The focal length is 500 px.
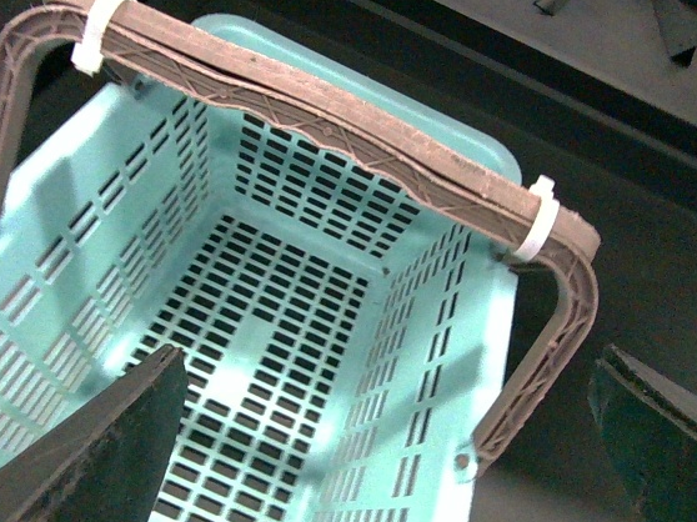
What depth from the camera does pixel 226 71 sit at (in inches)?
7.66

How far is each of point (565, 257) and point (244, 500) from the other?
31.6 cm

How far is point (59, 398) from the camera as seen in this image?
371mm

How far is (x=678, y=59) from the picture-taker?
110.4cm

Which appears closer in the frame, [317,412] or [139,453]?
[139,453]

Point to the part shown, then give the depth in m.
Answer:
[301,187], 0.486 m

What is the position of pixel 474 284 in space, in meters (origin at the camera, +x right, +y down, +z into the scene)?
(0.089, 0.016, 0.355)

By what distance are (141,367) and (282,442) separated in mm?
360

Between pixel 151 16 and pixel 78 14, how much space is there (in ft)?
0.093

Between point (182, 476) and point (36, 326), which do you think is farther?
point (182, 476)

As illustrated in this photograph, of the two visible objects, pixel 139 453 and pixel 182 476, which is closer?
pixel 139 453

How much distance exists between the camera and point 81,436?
0.232 ft

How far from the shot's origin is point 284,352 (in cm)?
46.7

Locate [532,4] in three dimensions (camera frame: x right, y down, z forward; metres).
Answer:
(0.391, -0.544, 1.050)

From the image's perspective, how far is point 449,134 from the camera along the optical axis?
0.410 metres

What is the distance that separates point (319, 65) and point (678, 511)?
0.380 m

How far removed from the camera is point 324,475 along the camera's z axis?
1.373 feet

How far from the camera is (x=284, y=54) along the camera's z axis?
15.37 inches
